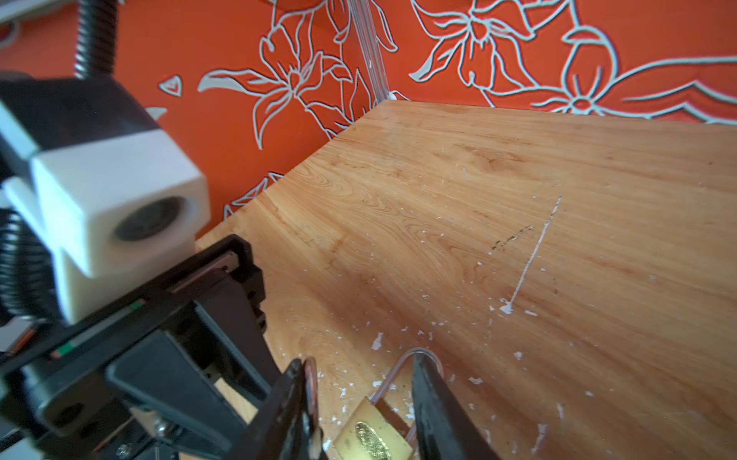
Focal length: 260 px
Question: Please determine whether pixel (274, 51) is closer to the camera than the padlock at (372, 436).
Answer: no

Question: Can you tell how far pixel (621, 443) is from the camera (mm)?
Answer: 182

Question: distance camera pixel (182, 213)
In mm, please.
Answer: 86

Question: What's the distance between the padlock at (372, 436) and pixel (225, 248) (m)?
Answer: 0.193

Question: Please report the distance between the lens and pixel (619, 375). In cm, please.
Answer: 20.5

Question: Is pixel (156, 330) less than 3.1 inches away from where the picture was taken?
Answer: no

